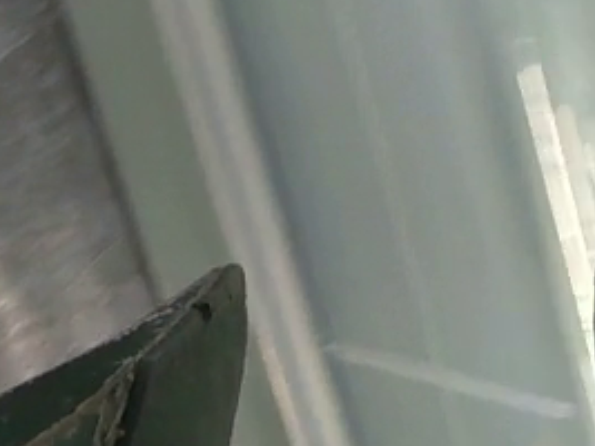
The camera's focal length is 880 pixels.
(1) How far away does the point at column 194, row 389 sit from the point where this was shot?
Solution: I'd say 121mm.
(2) Camera-to-point at column 101, row 442 range?
Solution: Maybe 88mm.
(3) Of the point at column 21, row 393 and the point at column 79, row 157, which lies nearer to the camera?
Solution: The nearer one is the point at column 21, row 393.
(4) Looking at this photo, what's the depth of the point at column 61, row 333?
Solution: Close to 351mm.
(5) Distance of the point at column 110, row 320 from the lens?
Solution: Depth: 361mm.
(6) How far is the point at column 428, row 32 from me, looking through this camera?
Solution: Close to 195mm.
(7) How far is the point at column 79, row 157 from the point at column 61, row 333?
Solution: Roughly 68mm in a straight line.
